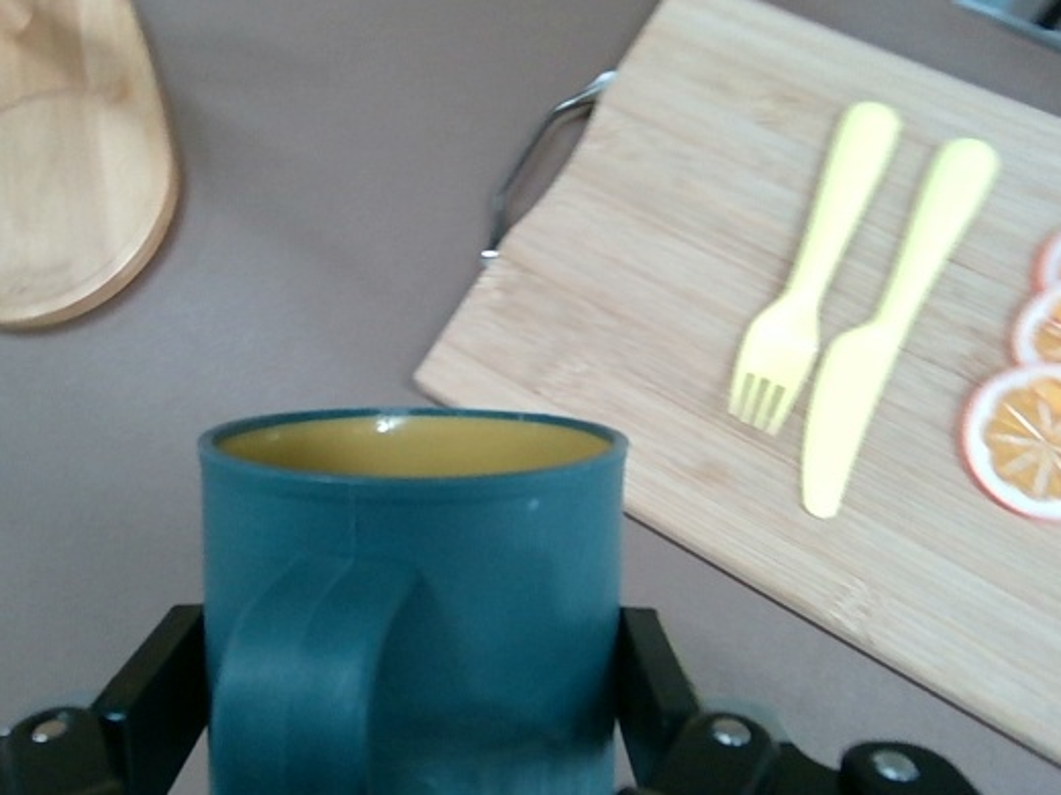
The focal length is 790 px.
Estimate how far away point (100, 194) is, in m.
0.380
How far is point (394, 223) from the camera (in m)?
0.369
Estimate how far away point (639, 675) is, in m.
0.132
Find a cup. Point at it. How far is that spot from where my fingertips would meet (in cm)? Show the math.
Where the fingertips would meet: at (413, 664), depth ≈ 16.4 cm
Cup: at (417, 559), depth ≈ 10.6 cm
Ahead = object depth - fingertip depth = 10.6 - 16.4 = -5.8 cm
Right of the fingertips ≈ 0.4 cm
Down from the fingertips ≈ -3.6 cm
Straight-line distance = √(ahead² + right² + down²) = √((-5.8)² + 0.4² + (-3.6)²) = 6.8 cm
